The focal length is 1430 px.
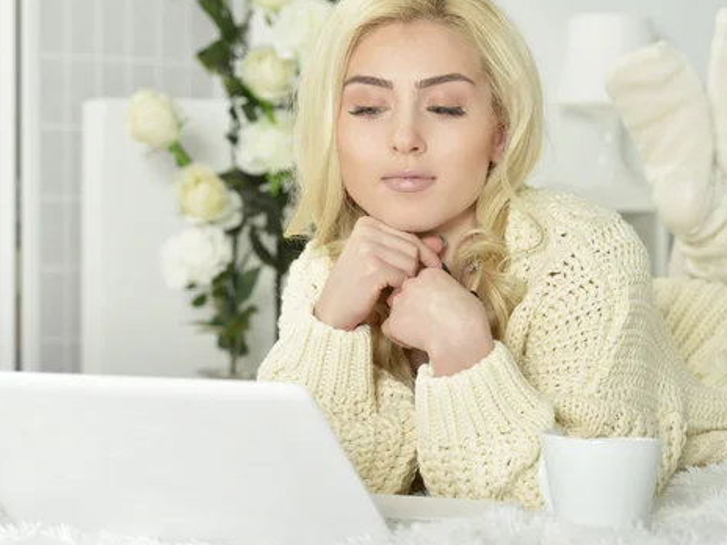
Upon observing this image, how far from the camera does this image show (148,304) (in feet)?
10.1

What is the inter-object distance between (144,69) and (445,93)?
1.91 meters

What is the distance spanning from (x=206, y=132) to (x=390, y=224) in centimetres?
157

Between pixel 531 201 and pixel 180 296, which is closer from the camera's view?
pixel 531 201

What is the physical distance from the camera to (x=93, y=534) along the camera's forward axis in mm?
1112

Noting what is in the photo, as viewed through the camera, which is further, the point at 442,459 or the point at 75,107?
the point at 75,107

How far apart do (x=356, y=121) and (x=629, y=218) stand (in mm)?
1585

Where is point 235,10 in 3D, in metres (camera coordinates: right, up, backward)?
(-0.32, 0.65, -3.55)

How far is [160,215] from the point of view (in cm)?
309

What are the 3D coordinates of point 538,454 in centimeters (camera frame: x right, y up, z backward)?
(17, -17, -136)

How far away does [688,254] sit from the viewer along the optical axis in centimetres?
235

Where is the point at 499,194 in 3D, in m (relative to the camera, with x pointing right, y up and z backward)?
(0.15, 0.09, -1.59)

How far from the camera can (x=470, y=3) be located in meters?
1.58

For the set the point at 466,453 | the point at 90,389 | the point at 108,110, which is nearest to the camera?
the point at 90,389

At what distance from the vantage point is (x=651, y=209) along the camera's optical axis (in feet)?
9.34

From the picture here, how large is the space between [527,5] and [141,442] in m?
2.85

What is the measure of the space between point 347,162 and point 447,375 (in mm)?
285

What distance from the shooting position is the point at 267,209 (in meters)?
2.93

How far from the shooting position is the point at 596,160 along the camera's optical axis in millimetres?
3629

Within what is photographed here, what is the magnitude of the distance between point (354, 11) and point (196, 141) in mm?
1534

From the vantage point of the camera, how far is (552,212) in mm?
1581

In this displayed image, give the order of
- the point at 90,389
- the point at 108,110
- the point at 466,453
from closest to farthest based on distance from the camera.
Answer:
the point at 90,389
the point at 466,453
the point at 108,110
